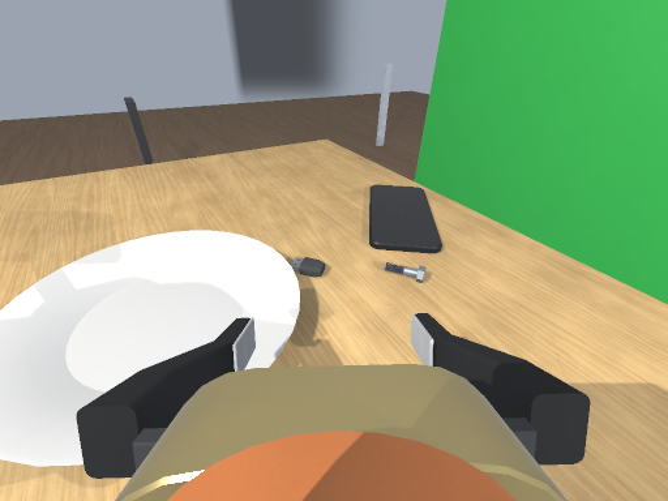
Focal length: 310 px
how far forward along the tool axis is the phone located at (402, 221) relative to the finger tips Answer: 0.187 m
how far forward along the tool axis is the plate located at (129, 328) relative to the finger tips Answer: 0.054 m
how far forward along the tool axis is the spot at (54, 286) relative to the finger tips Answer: 0.074 m
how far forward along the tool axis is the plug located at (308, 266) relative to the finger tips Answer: 0.109 m
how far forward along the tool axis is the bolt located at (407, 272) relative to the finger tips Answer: 0.108 m
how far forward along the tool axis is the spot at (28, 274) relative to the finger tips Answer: 0.109 m
